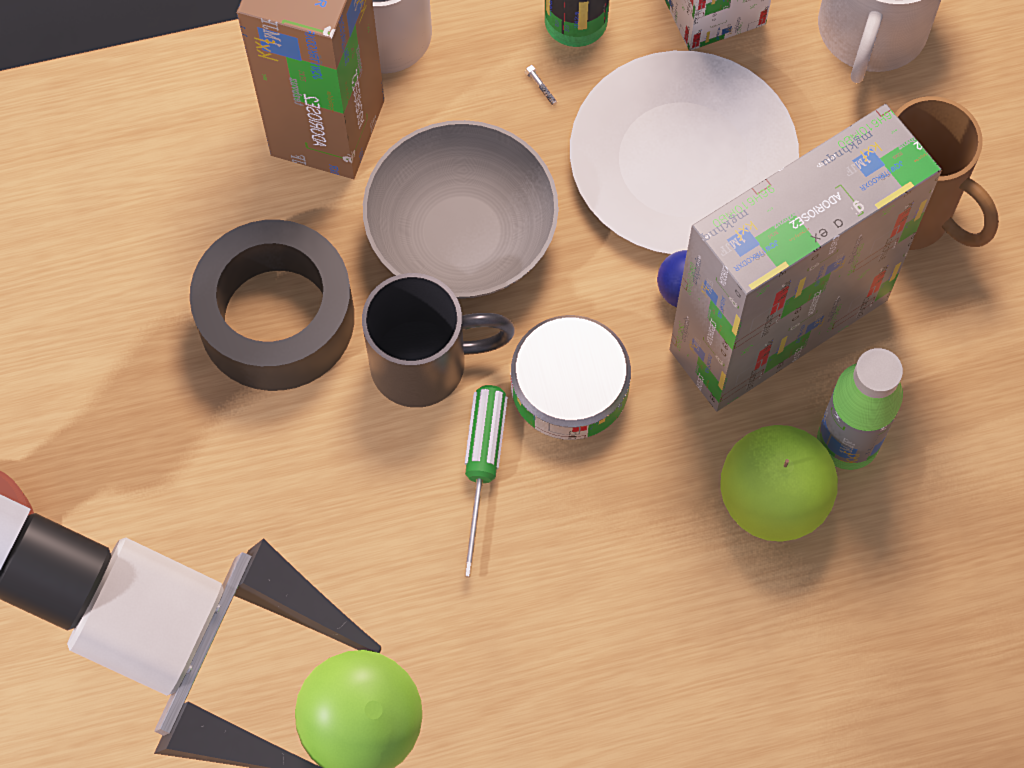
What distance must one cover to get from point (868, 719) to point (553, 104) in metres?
0.514

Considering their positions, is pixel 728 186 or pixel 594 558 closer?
pixel 594 558

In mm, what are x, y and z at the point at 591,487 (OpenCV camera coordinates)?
(56, 73, 1473)

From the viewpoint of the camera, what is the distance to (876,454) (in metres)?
1.473

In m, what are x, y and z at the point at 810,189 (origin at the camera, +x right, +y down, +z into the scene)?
(0.189, -0.123, 1.323)

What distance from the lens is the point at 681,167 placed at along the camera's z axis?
155.9cm

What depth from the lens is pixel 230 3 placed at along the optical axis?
2.567 m

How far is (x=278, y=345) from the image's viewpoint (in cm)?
146.0

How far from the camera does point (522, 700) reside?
141.8 cm

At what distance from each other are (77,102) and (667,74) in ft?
1.471

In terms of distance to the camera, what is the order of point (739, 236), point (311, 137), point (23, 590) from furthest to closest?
point (311, 137), point (739, 236), point (23, 590)

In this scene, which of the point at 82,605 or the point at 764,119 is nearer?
the point at 82,605

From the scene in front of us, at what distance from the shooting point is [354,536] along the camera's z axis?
1460 mm

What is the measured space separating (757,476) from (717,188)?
257mm

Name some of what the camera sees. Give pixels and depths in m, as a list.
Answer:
- bowl (461, 206): 1.548 m
- mug (876, 32): 1.510 m

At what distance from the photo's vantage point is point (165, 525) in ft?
4.801

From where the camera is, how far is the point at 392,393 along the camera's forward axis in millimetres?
1480

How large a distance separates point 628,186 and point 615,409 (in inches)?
7.45
